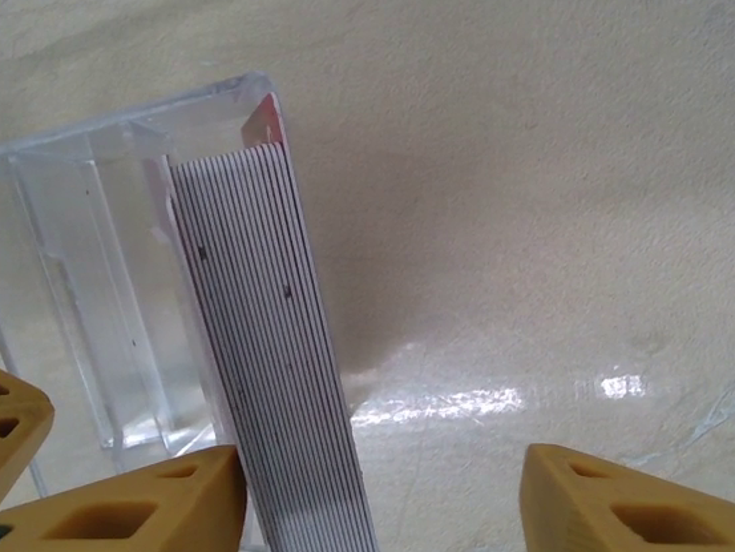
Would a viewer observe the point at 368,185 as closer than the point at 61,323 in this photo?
Yes

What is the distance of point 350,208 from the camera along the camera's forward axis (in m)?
0.159

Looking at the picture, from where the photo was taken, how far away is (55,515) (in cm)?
6.8

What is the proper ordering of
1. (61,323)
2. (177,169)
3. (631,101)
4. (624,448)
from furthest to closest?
(61,323), (624,448), (631,101), (177,169)

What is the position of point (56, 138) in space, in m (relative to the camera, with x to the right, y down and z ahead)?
(-0.100, -0.044, 0.170)

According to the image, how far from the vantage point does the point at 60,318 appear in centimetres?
18.7

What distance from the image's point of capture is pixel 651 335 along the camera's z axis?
0.499ft

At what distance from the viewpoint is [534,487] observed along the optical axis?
85 mm

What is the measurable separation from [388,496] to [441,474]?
21 mm

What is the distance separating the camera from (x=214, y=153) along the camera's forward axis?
16.2 cm

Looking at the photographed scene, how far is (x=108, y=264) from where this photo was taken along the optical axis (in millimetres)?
178

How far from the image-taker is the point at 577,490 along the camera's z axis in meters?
0.073

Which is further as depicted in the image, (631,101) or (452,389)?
(452,389)

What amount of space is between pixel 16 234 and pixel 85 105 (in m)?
0.053

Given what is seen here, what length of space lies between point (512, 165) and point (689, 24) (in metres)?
0.055

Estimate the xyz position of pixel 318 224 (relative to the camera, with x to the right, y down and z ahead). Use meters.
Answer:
(-0.015, -0.016, 0.162)

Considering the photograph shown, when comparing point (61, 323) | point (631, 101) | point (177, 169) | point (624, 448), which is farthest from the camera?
point (61, 323)

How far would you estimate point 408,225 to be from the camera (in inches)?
6.17

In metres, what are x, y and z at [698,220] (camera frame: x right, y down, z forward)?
(0.092, -0.016, 0.142)

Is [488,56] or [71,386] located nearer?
[488,56]

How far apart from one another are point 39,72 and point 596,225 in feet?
0.576

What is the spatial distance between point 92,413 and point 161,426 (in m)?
0.028

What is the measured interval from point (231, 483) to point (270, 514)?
0.038 ft
